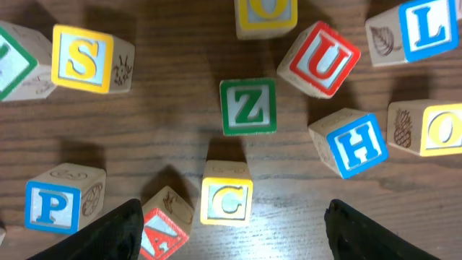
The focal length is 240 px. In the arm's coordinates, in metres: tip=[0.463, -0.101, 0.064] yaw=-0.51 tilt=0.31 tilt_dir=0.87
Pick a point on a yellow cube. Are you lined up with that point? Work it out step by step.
Yellow cube: at (227, 181)
Spot straight below the gripper: (226, 178)
Gap right in the picture: about 0.000 m
Gap up in the picture: about -0.002 m
Picture right, in the arm's axes = (cos(yaw), sin(yaw)) = (cos(-0.51), sin(-0.51)) = (0.873, -0.488)
Picture up, in the arm's axes = (-sin(yaw), cos(yaw)) = (0.488, 0.873)
Move = gap right * picture right + gap up * picture up = 0.000 * (0.873, -0.488) + (-0.002) * (0.488, 0.873) = (-0.001, -0.002) m
Goal = tip + move = (0.463, -0.101) + (-0.001, -0.002) = (0.462, -0.103) m
Length of the move = sqrt((-0.001)^2 + (-0.002)^2) = 0.002 m
Lined up (within 0.02 m)? 0.002 < 0.02, so yes
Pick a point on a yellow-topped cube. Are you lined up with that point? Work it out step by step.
Yellow-topped cube: at (94, 56)
Spot straight below the gripper: (226, 178)
Gap right in the picture: about -0.069 m
Gap up in the picture: about 0.066 m
Picture right, in the arm's axes = (cos(yaw), sin(yaw)) = (cos(-0.51), sin(-0.51)) = (0.873, -0.488)
Picture up, in the arm's axes = (-sin(yaw), cos(yaw)) = (0.488, 0.873)
Move = gap right * picture right + gap up * picture up = -0.069 * (0.873, -0.488) + 0.066 * (0.488, 0.873) = (-0.028, 0.091) m
Goal = tip + move = (0.463, -0.101) + (-0.028, 0.091) = (0.435, -0.010) m
Length of the move = sqrt((-0.028)^2 + 0.091^2) = 0.095 m
Lined up (within 0.02 m)? 0.095 >= 0.02, so no
